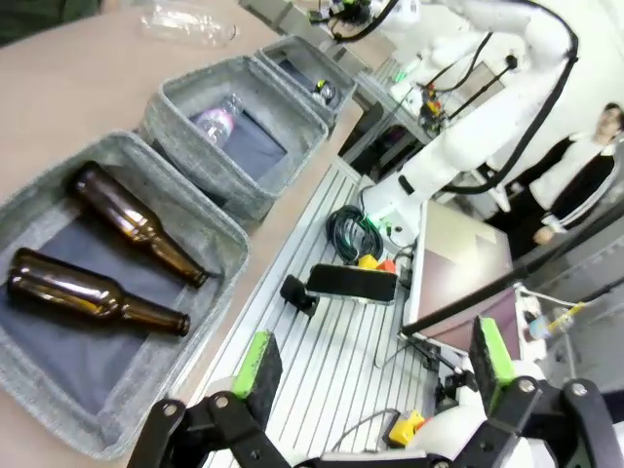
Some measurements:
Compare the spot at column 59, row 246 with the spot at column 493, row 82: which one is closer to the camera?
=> the spot at column 59, row 246
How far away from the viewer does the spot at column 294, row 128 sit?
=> 65.4 centimeters
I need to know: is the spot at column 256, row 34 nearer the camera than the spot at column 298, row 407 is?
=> no
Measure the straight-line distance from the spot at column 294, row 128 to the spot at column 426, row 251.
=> 53.9 centimeters
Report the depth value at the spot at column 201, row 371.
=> 36.8 centimeters
